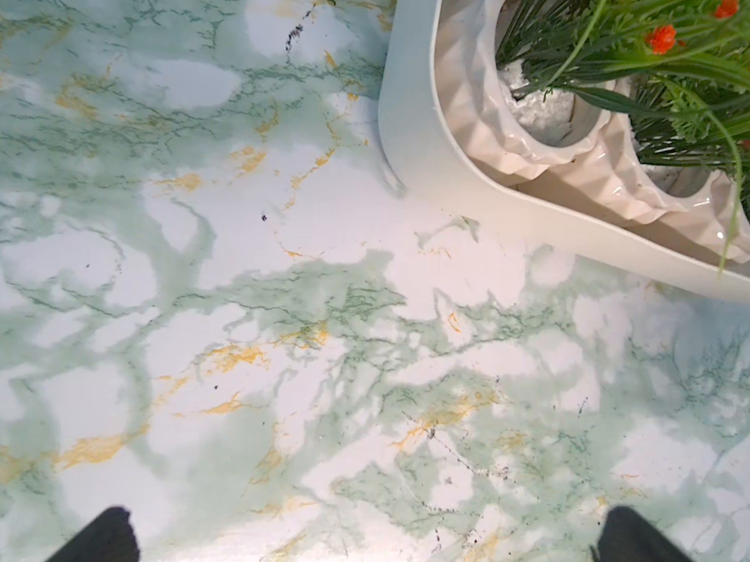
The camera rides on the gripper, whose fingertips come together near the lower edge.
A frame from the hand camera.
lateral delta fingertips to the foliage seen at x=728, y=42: 122 millimeters to the right
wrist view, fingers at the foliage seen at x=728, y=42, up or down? up
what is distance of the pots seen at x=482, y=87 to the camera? around 207 millimeters
